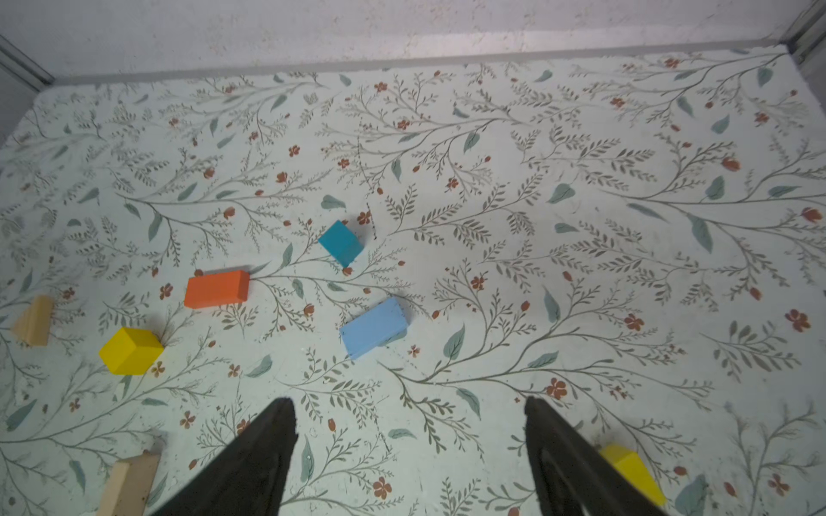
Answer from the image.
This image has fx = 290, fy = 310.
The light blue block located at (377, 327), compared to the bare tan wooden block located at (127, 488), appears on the right side in the image.
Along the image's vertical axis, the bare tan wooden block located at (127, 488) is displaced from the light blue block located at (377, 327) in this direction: down.
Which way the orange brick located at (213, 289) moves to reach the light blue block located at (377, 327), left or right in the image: right.
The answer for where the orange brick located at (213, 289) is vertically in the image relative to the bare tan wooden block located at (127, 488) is up.
